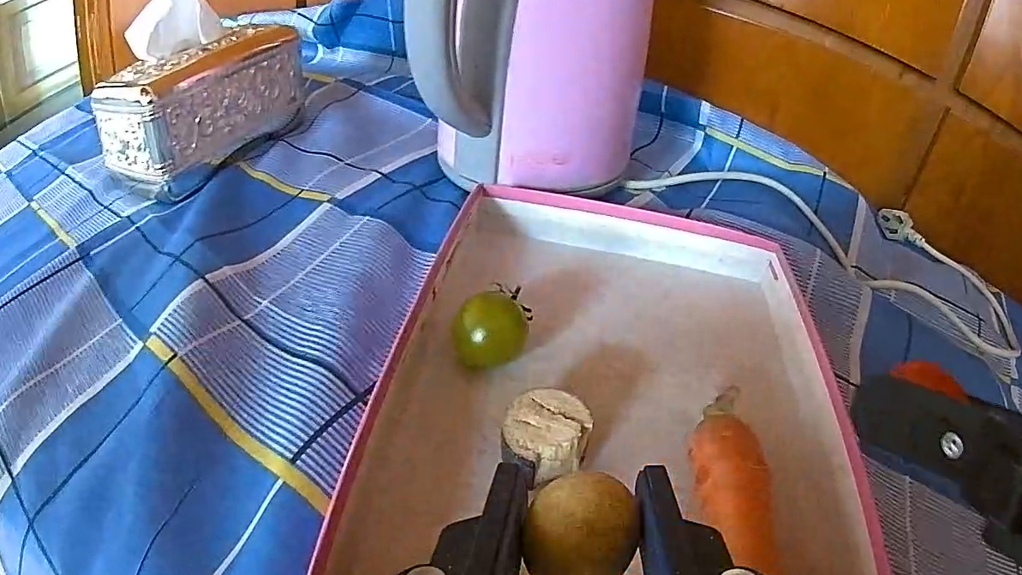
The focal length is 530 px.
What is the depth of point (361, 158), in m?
0.357
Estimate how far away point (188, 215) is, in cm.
28.0
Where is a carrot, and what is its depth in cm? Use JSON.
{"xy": [733, 488], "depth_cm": 17.4}
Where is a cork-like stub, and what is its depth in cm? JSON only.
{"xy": [549, 436], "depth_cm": 18.0}
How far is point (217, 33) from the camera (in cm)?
29.5
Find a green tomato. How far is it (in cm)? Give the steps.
Location: (489, 330)
Endpoints: (453, 343), (531, 312)
Apparent size = √((531 - 453)² + (343 - 312)²) = 84 px
True size ≈ 3.5 cm
Depth = focal length × true size / apparent size = 530 × 3.5 / 84 = 22.1 cm
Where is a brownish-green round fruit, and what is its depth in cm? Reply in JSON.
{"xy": [581, 548], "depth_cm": 9.8}
